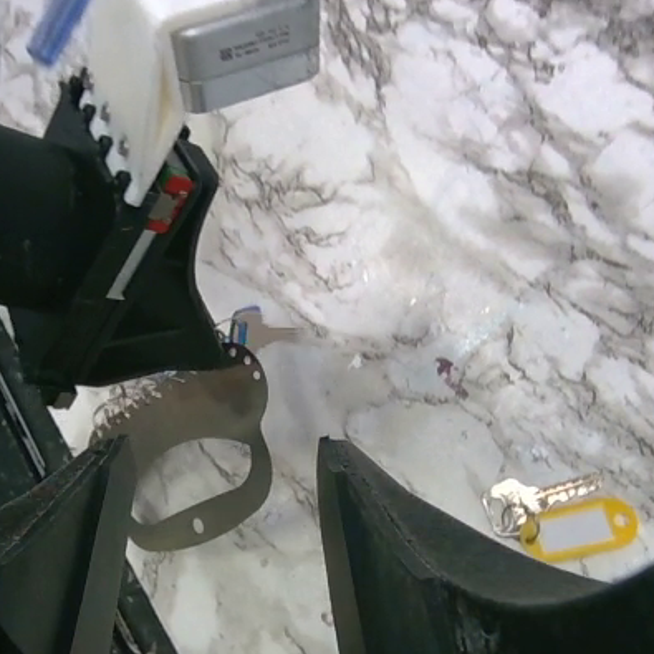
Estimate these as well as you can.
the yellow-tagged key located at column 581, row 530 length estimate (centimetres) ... 4.9
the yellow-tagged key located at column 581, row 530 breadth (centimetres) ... 2.3
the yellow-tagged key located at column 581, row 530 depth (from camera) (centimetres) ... 28.8
